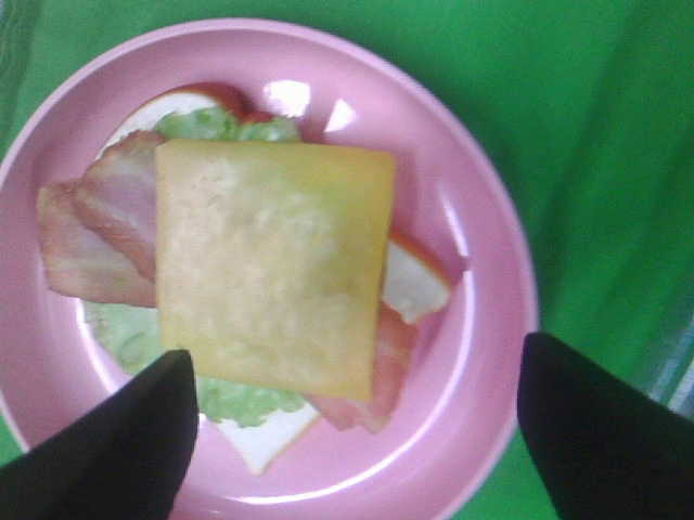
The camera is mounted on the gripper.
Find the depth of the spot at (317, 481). Around 23.4 centimeters
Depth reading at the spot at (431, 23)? Around 20.1 centimeters
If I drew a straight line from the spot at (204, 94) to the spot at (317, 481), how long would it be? Around 16.5 centimeters
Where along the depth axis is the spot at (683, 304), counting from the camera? Around 20.6 centimeters
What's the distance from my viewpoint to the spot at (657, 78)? Around 19.4 centimeters
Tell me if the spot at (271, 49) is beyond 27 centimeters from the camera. No
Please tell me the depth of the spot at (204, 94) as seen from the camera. Around 19.8 centimeters
